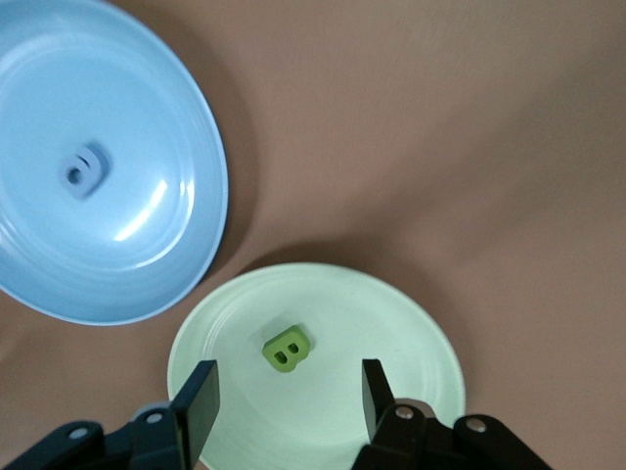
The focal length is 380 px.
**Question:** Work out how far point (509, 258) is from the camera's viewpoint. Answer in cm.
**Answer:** Around 23.6 cm.

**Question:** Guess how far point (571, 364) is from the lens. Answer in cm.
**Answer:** The depth is 25.1 cm.

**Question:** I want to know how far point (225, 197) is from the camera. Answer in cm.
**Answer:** Around 21.7 cm.

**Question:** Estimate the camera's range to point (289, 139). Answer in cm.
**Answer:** Maybe 23.0 cm.

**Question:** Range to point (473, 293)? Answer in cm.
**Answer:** That's 24.4 cm.

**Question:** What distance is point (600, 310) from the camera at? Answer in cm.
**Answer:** It's about 23.9 cm away.

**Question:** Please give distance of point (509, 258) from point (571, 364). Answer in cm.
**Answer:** Estimated: 8.9 cm.

